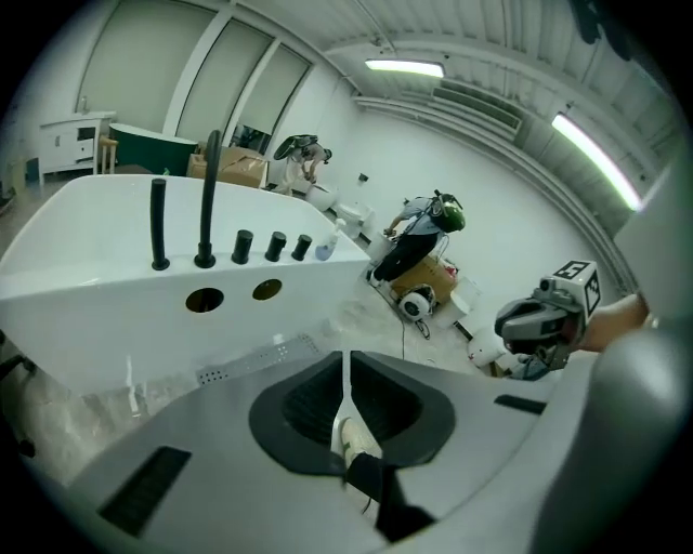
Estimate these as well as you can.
Does the mat at column 260, row 360 fall at a range of less than 1.4 ft from the camera? Answer in JSON. -> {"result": false}
camera to the spot at column 347, row 159 distance pls
I need it in feet. Answer in JSON. -> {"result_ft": 10.4}
Report the depth value at the spot at column 337, row 232. I need it in feet. Answer in JSON. -> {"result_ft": 1.8}
